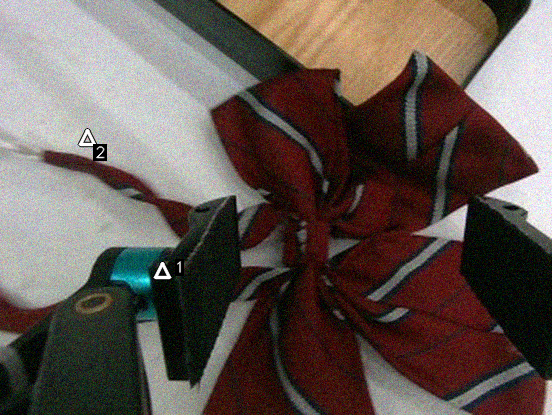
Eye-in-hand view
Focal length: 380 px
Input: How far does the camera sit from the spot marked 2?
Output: Around 6.3 inches.
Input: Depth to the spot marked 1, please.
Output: Around 2.6 inches.
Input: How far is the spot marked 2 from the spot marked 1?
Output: Around 4.5 inches.
